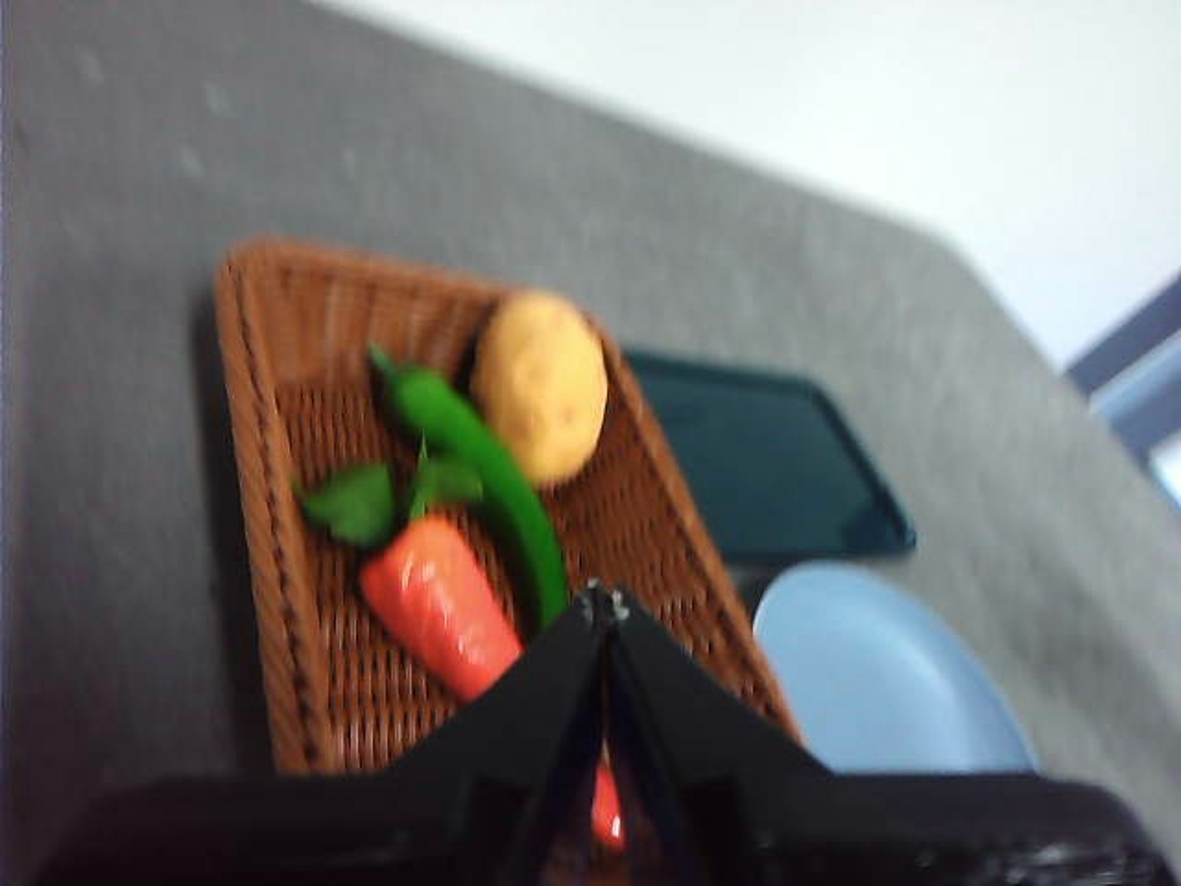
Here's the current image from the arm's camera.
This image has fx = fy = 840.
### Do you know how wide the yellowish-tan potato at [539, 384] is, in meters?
approximately 0.066 meters

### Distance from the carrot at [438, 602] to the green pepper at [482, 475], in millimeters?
approximately 75 millimeters

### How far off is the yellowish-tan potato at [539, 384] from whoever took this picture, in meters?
approximately 0.374 meters

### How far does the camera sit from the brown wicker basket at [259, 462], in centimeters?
approximately 28.4 centimeters

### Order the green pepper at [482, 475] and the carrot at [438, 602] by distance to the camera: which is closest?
the carrot

